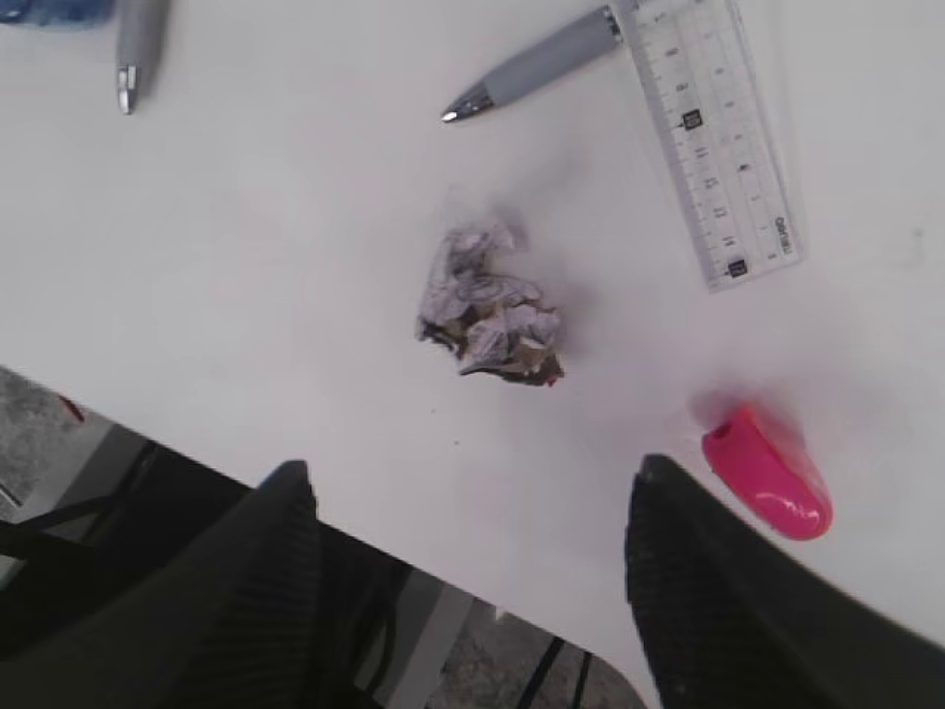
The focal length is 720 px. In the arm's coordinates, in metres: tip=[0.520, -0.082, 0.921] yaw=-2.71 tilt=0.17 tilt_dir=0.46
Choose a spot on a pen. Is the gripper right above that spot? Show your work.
Pen: at (592, 36)
Going straight down, the gripper lands at: (528, 242)
Error right in the image ≈ 0.016 m
Error up in the image ≈ 0.062 m
Image right, in the arm's axes = (cos(yaw), sin(yaw)) = (cos(-2.71), sin(-2.71)) = (-0.908, -0.418)
Image up, in the arm's axes = (-sin(yaw), cos(yaw)) = (0.418, -0.908)
Move = error right × image right + error up × image up = 0.016 × (-0.908, -0.418) + 0.062 × (0.418, -0.908) = (0.011, -0.063) m
Target = tip + move = (0.520, -0.082) + (0.011, -0.063) = (0.531, -0.145) m
Distance to move = √(0.011² + (-0.063)²) = 0.064 m
Lined up (within 0.02 m)? 0.064 ≥ 0.02, so no
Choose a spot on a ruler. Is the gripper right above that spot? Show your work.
Ruler: at (687, 43)
Going straight down, the gripper lands at: (528, 242)
Error right in the image ≈ 0.043 m
Error up in the image ≈ 0.060 m
Image right, in the arm's axes = (cos(yaw), sin(yaw)) = (cos(-2.71), sin(-2.71)) = (-0.908, -0.418)
Image up, in the arm's axes = (-sin(yaw), cos(yaw)) = (0.418, -0.908)
Move = error right × image right + error up × image up = 0.043 × (-0.908, -0.418) + 0.060 × (0.418, -0.908) = (-0.014, -0.072) m
Target = tip + move = (0.520, -0.082) + (-0.014, -0.072) = (0.506, -0.154) m
Distance to move = √((-0.014)² + (-0.072)²) = 0.073 m
Lined up (within 0.02 m)? 0.073 ≥ 0.02, so no
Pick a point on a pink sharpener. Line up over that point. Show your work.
Pink sharpener: at (759, 458)
Going straight down, the gripper lands at: (528, 242)
Error right in the image ≈ 0.074 m
Error up in the image ≈ -0.052 m
Image right, in the arm's axes = (cos(yaw), sin(yaw)) = (cos(-2.71), sin(-2.71)) = (-0.908, -0.418)
Image up, in the arm's axes = (-sin(yaw), cos(yaw)) = (0.418, -0.908)
Move = error right × image right + error up × image up = 0.074 × (-0.908, -0.418) + (-0.052) × (0.418, -0.908) = (-0.089, 0.016) m
Target = tip + move = (0.520, -0.082) + (-0.089, 0.016) = (0.431, -0.066) m
Distance to move = √((-0.089)² + 0.016²) = 0.090 m
Already lined up (within 0.02 m)? 0.090 ≥ 0.02, so no
